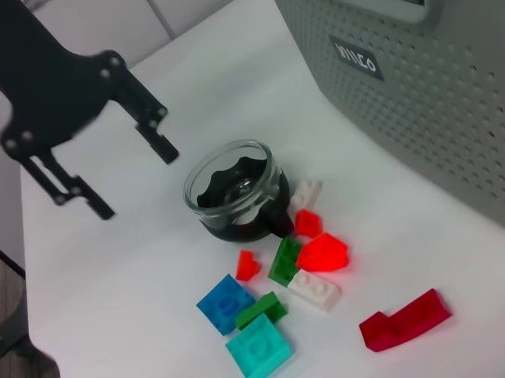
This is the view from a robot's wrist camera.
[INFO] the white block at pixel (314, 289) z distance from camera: 36.6cm
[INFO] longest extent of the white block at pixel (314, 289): 3.3cm
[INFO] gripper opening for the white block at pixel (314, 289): 1.7cm
